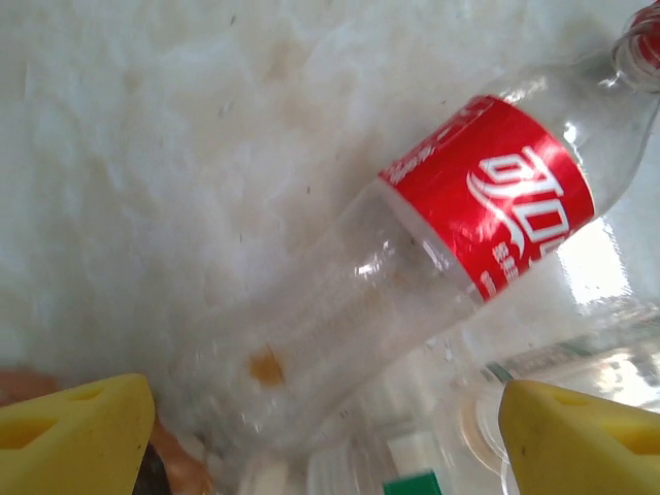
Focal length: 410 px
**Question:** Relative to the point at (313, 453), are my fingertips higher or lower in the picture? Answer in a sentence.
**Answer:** The fingertips are higher in the picture.

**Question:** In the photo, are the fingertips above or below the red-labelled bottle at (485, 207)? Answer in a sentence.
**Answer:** In the photo, the fingertips are below the red-labelled bottle at (485, 207).

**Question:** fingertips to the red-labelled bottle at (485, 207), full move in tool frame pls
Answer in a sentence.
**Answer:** Relative to the jaws and in their own frame, the red-labelled bottle at (485, 207) is 1.9 in to the right, 1.2 in up and 1.8 in forward.

